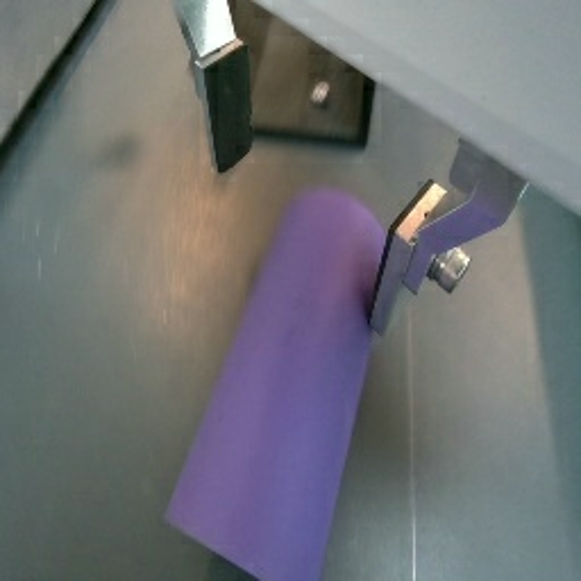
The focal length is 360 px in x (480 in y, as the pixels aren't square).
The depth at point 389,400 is 0.154 meters.
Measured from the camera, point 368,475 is 0.142 meters away.
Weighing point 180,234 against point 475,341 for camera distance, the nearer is point 475,341.
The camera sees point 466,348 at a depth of 0.162 meters.
